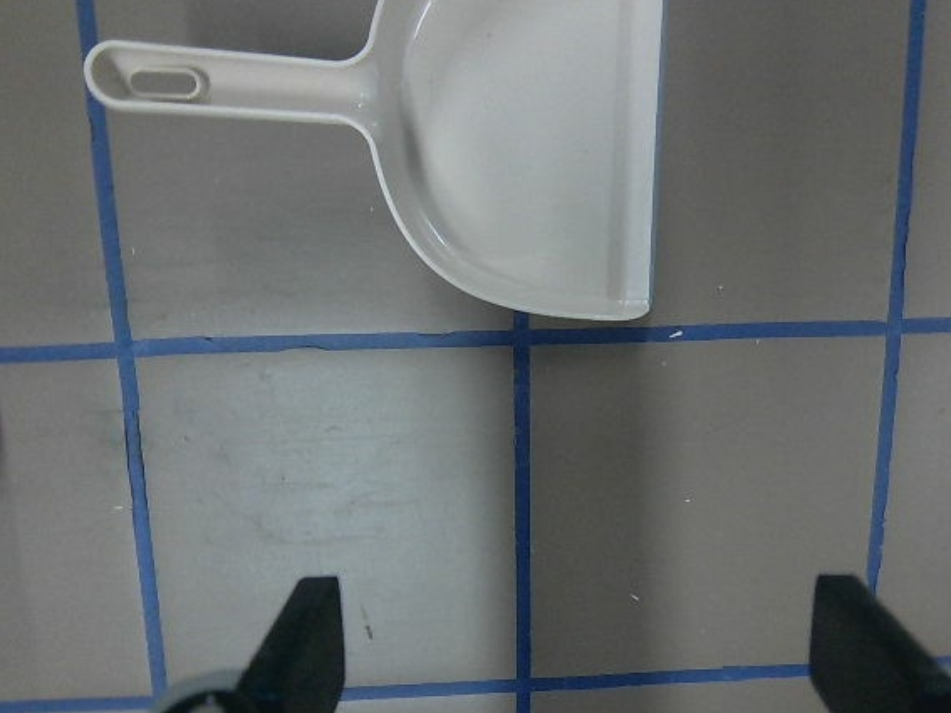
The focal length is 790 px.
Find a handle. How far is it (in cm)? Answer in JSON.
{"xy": [136, 76], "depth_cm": 35.9}
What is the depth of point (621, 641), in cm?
52.4
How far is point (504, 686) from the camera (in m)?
0.524
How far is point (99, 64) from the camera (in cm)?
34.7
